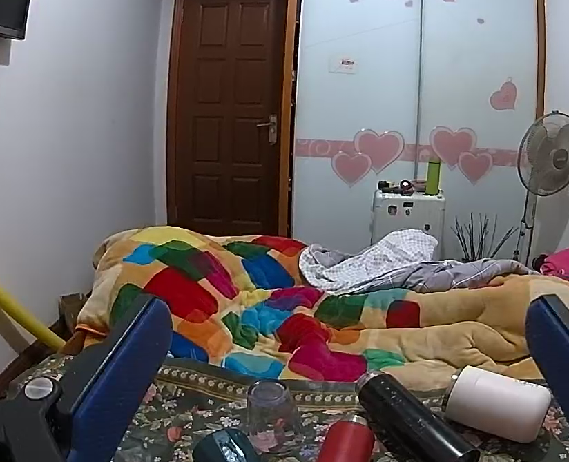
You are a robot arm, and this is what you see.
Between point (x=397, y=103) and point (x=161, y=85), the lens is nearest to point (x=397, y=103).
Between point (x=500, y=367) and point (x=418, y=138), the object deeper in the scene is point (x=418, y=138).
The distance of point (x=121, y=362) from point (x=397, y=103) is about 2.36 meters.
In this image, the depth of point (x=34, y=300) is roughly 1.57 meters.
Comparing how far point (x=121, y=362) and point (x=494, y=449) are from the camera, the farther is point (x=494, y=449).
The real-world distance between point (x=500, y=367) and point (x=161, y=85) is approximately 2.82 meters.
